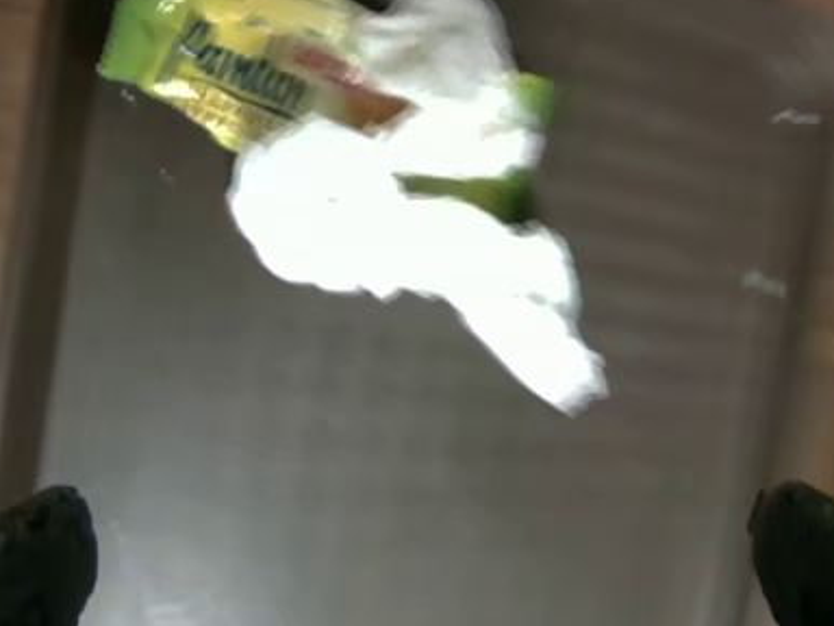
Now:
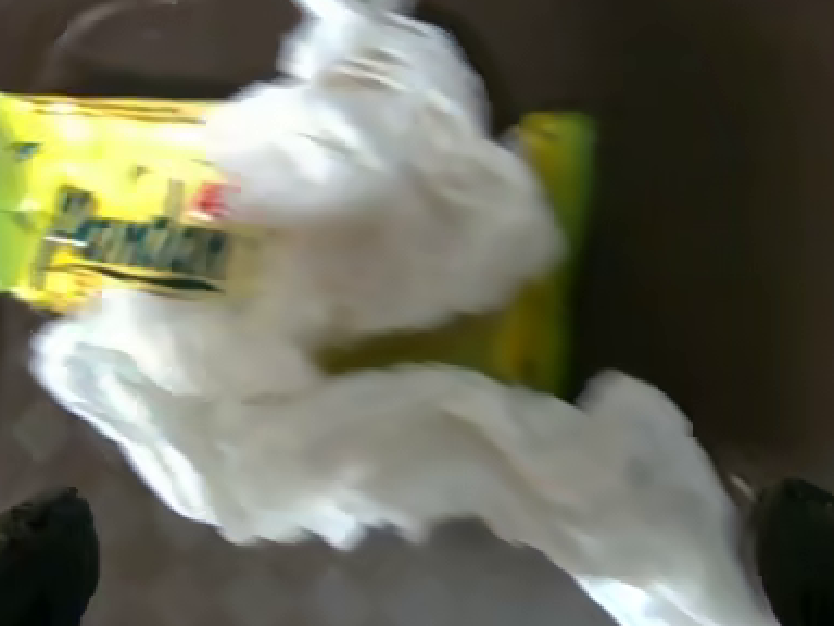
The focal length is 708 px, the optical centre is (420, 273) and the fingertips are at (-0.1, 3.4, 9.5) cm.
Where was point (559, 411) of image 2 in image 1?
[510, 232]
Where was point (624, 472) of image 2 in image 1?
[534, 270]
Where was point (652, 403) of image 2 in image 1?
[553, 239]
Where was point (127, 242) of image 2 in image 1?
[237, 70]
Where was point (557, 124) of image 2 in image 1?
[534, 79]
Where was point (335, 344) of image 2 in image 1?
[407, 176]
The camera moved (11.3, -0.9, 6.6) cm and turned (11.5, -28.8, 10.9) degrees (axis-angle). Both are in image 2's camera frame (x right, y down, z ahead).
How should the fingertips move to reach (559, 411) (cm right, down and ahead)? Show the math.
Same point in image 1: (510, 232)
Lens distortion: small
Without the rotation = (510, 232) rotated by (-11.5, 28.8, -10.9) degrees = (939, 324)
Shift in x = 939 - 559 = 380 px
Pixels from centre = 939 - 420 = 519 px
Depth = (focal length × move right - pixels from centre × move ahead) / shift = (708 × 11.3 - 519 × 6.6) / 380 = (8000.4 - 3425.4) / 380 = 4575 / 380 = 12.0 cm
Right of the camera = (x - centre x) × depth / focal length = (559 - 420) × 12.0 / 708 = 2.4 cm
Down from the camera = (y - centre y) × depth / focal length = (411 - 273) × 12.0 / 708 = 2.3 cm
Offset = (right, down, depth) - fingertips = (2.4, 2.3, 12.0) - (-0.1, 3.4, 9.5) = (2.5, -1.1, 2.5) cm
Between the fingers? no
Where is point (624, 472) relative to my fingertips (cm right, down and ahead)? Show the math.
Same point in image 1: (534, 270)
Lens distortion: small
Without the rotation = (534, 270) rotated by (-11.5, 28.8, -10.9) degrees = (990, 365)
Shift in x = 990 - 624 = 366 px
Pixels from centre = 990 - 420 = 570 px
Depth = (focal length × move right - pixels from centre × move ahead) / shift = (708 × 11.3 - 570 × 6.6) / 366 = (8000.4 - 3762) / 366 = 4238.4 / 366 = 11.6 cm
Right of the camera = (x - centre x) × depth / focal length = (624 - 420) × 11.6 / 708 = 3.3 cm
Down from the camera = (y - centre y) × depth / focal length = (472 - 273) × 11.6 / 708 = 3.3 cm
Offset = (right, down, depth) - fingertips = (3.3, 3.3, 11.6) - (-0.1, 3.4, 9.5) = (3.4, -0.1, 2.1) cm
Between the fingers? no
